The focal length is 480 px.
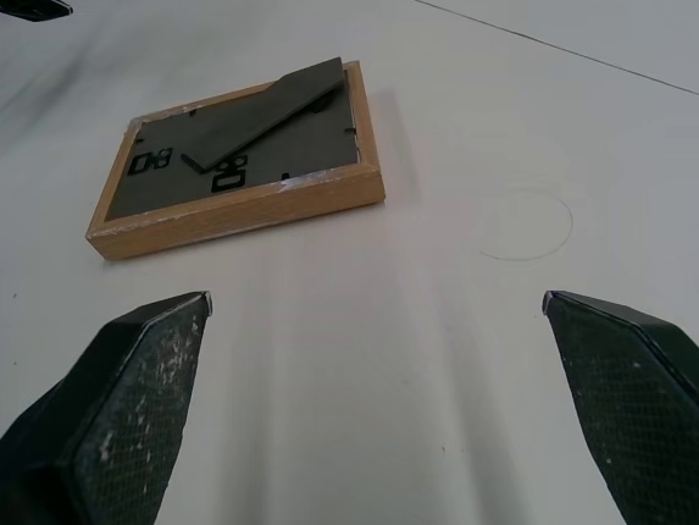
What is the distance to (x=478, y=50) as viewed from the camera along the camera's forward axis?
319 millimetres

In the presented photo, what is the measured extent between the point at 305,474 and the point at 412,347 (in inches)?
2.52

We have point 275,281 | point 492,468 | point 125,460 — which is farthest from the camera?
point 275,281

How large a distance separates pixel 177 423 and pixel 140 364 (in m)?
0.02

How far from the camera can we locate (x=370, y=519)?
163mm

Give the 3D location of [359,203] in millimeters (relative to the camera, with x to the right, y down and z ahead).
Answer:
(5, -31, 248)

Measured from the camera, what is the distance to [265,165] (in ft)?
0.83

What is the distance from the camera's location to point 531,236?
21.9cm

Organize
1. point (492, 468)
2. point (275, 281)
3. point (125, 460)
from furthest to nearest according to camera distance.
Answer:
point (275, 281), point (492, 468), point (125, 460)

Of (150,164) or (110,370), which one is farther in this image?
(150,164)

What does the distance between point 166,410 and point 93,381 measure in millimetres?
17

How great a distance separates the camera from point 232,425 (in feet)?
0.64

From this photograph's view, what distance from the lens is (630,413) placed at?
2.91 inches

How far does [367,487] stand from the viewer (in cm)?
17.0

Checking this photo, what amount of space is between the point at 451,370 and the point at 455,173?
0.367 feet

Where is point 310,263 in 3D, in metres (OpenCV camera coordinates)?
(-0.019, 0.000, 0.236)

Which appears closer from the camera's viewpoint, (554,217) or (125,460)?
(125,460)

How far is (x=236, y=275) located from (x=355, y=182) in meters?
0.08

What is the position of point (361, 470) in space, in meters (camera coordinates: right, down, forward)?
(0.004, 0.075, 0.174)

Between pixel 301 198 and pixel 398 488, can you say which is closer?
pixel 398 488

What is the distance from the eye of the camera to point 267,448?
18.6 cm

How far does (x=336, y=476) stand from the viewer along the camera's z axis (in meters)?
0.17
